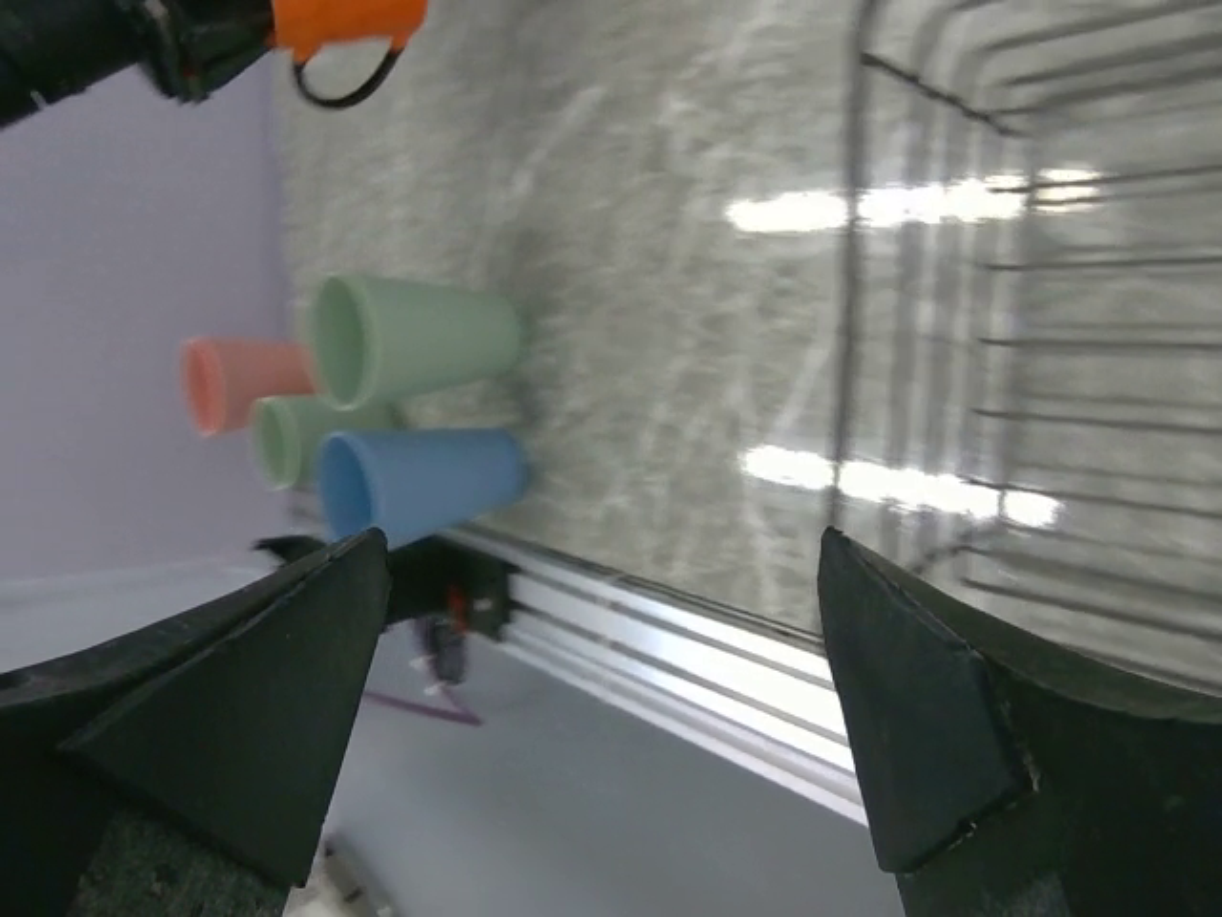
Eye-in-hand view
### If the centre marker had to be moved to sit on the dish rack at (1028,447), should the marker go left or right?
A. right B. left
A. right

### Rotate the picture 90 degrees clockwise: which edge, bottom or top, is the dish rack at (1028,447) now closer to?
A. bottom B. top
A. bottom

